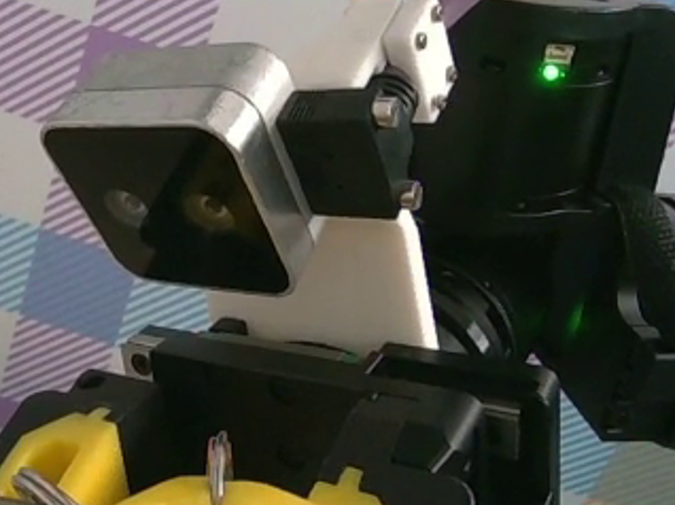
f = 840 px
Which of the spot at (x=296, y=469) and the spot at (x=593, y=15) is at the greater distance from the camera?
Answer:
spot at (x=593, y=15)
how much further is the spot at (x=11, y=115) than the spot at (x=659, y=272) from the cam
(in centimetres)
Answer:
39.6
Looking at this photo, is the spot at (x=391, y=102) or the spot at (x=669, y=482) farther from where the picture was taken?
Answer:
spot at (x=669, y=482)
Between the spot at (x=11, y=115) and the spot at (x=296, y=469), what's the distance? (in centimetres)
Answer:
54.2
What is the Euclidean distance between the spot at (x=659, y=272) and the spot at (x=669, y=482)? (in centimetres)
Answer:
62.0
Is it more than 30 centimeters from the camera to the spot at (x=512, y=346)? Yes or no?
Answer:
No
